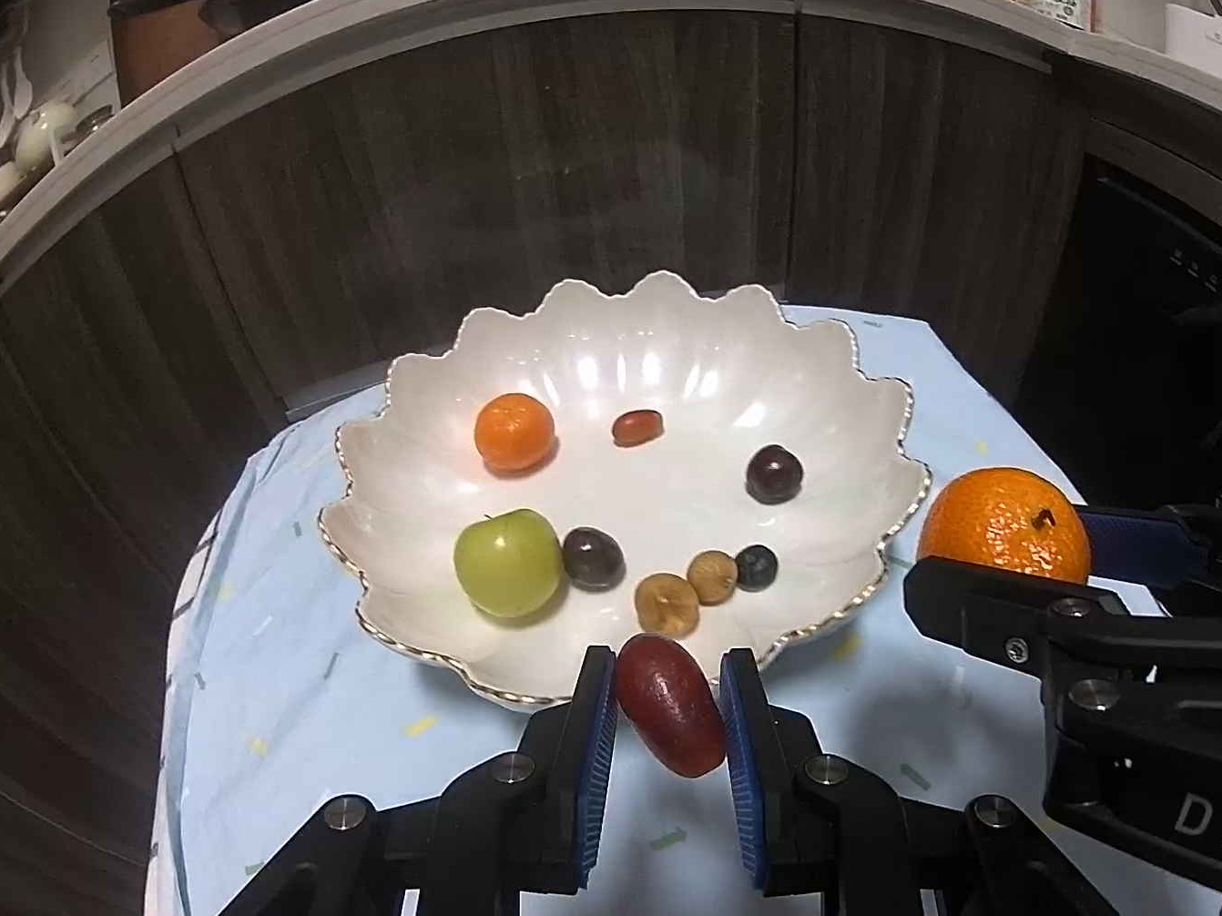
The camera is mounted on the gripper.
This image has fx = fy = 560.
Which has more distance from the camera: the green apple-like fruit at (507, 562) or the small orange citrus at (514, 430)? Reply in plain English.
Between the small orange citrus at (514, 430) and the green apple-like fruit at (507, 562), the one lying at greater depth is the small orange citrus.
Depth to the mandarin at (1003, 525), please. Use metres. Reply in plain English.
The z-distance from the camera to the mandarin at (1003, 525) is 0.107 m.
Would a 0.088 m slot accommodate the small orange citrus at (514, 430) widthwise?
Yes.
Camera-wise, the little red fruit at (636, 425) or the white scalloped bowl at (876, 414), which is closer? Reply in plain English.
Of the little red fruit at (636, 425) and the white scalloped bowl at (876, 414), the camera is closer to the white scalloped bowl.
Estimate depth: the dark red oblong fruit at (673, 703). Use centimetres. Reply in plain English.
Seen from the camera, the dark red oblong fruit at (673, 703) lies at a depth of 10.7 cm.
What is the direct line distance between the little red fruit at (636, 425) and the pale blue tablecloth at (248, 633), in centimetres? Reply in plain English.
In the real scene, the little red fruit at (636, 425) and the pale blue tablecloth at (248, 633) are separated by 25.7 cm, point to point.
